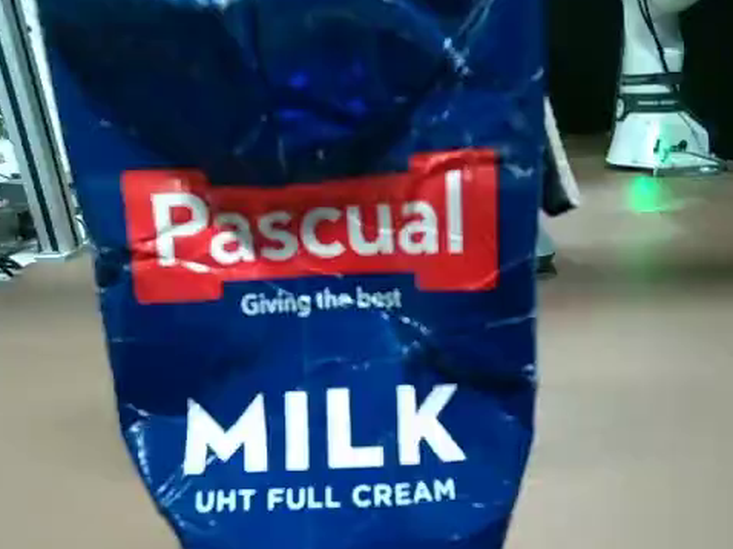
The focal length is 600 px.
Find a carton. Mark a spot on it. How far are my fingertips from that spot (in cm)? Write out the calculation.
Where the fingertips would meet: pixel (366, 543), depth ≈ 15.6 cm
Carton: pixel (319, 313), depth ≈ 8.4 cm
Forward = object depth - fingertip depth = 8.4 - 15.6 = -7.2 cm
Right of the fingertips ≈ -0.3 cm
Down from the fingertips ≈ -5.6 cm
Distance = sqrt(forward^2 + right^2 + down^2) = sqrt((-7.2)^2 + (-0.3)^2 + (-5.6)^2) = 9.1 cm
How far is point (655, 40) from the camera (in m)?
1.096
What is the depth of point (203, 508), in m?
0.086
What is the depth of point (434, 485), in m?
0.089
